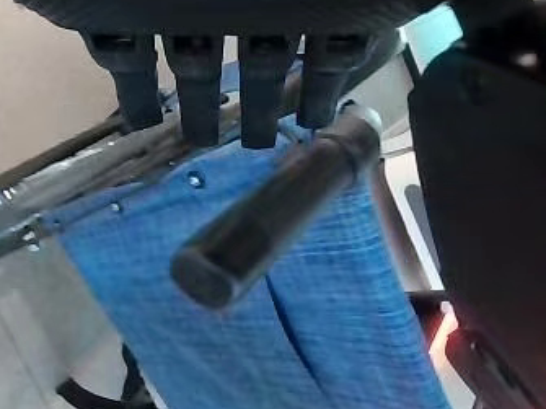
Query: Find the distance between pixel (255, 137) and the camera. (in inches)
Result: 6.4
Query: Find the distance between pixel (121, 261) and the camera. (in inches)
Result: 19.7
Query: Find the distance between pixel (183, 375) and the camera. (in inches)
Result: 20.8
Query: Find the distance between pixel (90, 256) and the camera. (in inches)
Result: 21.2
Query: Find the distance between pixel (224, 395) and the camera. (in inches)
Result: 19.5
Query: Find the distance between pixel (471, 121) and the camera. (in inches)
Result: 2.7
